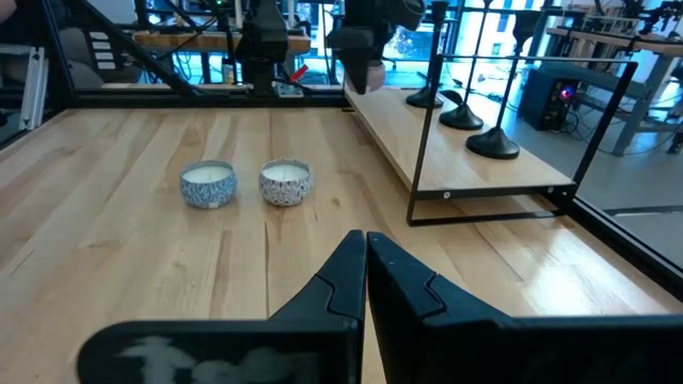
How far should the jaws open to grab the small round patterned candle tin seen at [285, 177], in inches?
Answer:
2.4 in.
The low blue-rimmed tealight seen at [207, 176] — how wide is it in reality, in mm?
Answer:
58 mm.
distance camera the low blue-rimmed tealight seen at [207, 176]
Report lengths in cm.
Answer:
40.0 cm.
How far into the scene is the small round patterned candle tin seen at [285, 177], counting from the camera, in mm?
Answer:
407 mm.
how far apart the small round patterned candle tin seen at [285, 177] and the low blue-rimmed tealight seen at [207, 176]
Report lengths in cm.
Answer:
8.9 cm.
